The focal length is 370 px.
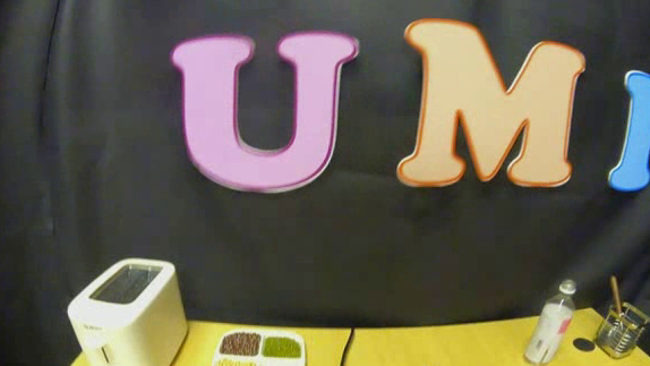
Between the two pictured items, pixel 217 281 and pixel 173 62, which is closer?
pixel 173 62

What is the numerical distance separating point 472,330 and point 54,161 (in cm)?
91.9

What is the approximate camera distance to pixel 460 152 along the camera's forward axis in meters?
0.560

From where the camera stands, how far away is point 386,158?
57.7 centimetres

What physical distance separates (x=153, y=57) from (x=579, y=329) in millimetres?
1037

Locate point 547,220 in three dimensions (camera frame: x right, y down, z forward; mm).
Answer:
(420, 71, 590)

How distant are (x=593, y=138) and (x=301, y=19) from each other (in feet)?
1.904

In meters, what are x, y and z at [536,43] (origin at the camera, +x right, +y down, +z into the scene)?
(0.362, -0.286, 0.512)

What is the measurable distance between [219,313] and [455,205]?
0.506m

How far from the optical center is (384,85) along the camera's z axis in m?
0.552

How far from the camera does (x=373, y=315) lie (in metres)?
0.647

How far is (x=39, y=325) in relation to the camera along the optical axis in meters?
0.538

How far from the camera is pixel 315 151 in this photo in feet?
1.909

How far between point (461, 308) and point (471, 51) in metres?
0.539

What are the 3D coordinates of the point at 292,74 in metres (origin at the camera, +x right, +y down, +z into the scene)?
(-0.052, -0.200, 0.560)

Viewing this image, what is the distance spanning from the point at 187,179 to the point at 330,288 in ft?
1.114

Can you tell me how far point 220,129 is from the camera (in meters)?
0.582

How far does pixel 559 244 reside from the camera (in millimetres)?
601

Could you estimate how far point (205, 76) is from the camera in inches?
22.21
